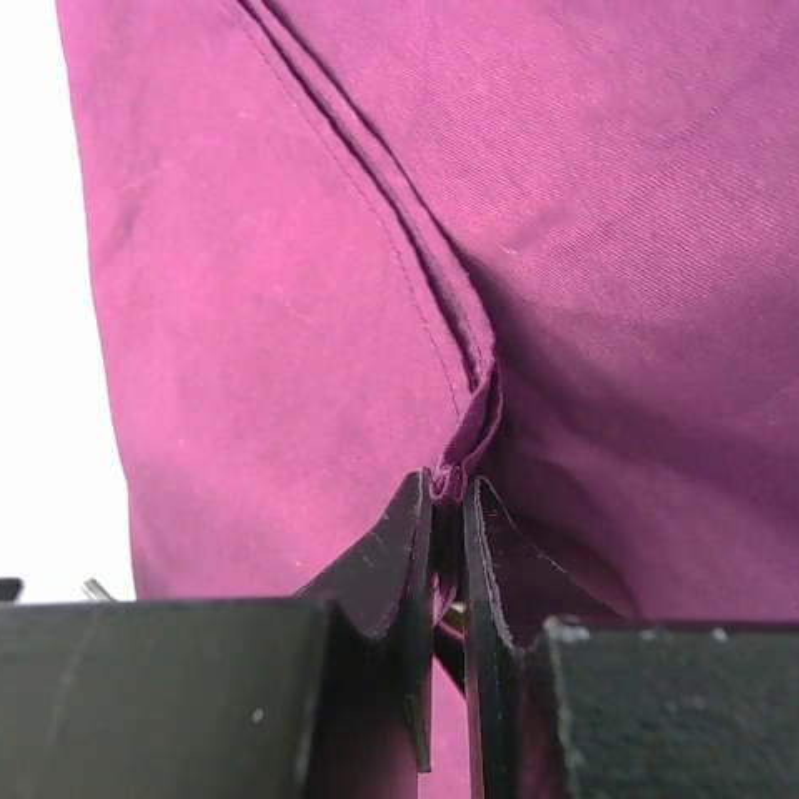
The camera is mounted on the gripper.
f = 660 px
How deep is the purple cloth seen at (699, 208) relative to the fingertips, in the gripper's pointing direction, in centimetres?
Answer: 2.3cm
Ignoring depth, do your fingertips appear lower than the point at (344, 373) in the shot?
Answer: yes
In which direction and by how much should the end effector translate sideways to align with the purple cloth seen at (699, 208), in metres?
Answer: 0.046m right
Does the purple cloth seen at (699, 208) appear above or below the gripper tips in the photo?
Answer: above
